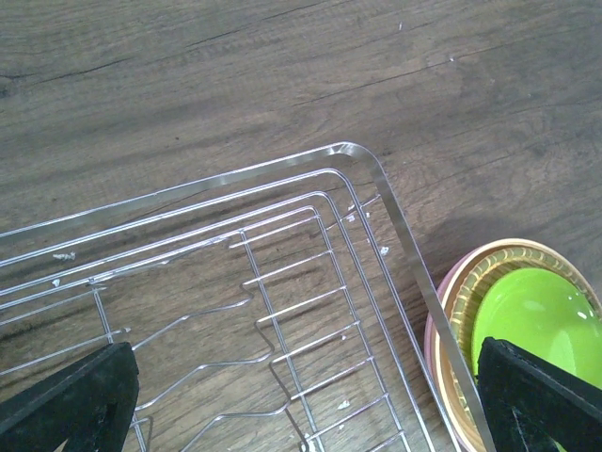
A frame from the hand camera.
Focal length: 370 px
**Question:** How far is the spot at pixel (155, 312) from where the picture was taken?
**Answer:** roughly 11.1 inches

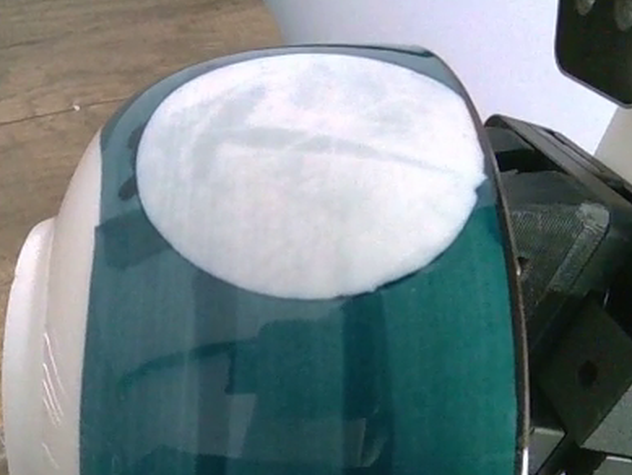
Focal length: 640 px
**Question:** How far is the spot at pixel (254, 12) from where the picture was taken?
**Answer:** roughly 25.8 inches

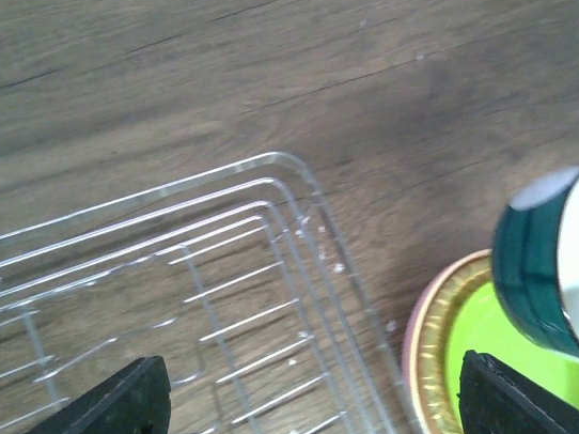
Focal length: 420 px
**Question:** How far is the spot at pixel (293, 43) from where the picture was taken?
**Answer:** roughly 15.9 inches

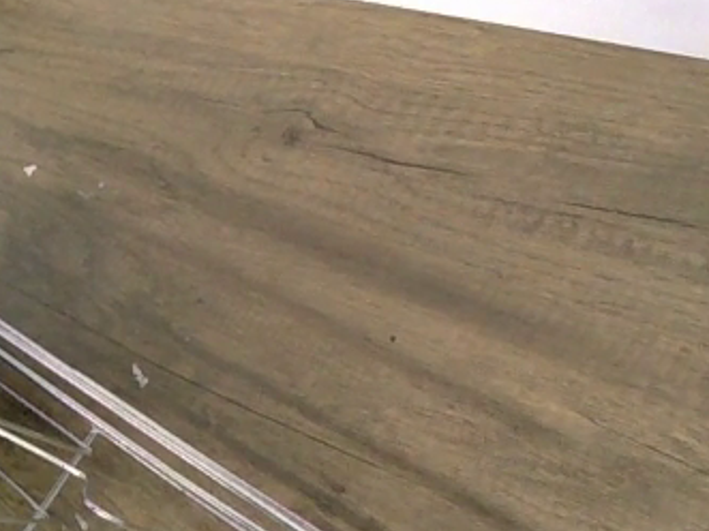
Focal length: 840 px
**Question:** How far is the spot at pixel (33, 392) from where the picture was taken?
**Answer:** roughly 16.4 inches

